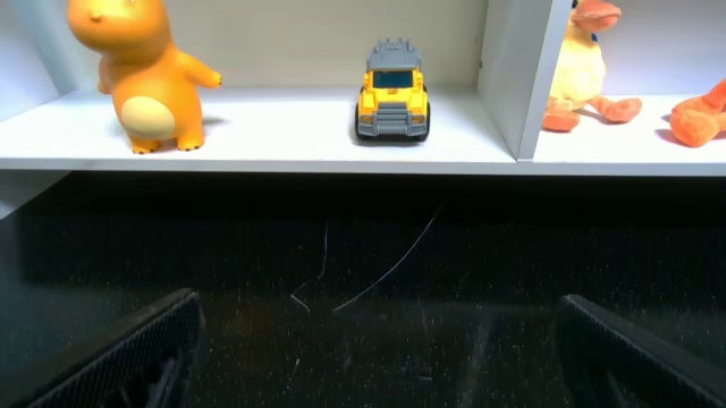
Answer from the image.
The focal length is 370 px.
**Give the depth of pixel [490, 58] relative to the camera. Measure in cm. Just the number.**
37.3

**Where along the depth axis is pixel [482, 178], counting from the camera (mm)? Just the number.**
452

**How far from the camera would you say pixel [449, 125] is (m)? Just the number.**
0.344

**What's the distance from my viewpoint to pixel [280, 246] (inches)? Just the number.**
14.0

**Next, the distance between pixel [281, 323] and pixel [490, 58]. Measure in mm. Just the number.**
323

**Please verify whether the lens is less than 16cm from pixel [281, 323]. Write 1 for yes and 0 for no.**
0

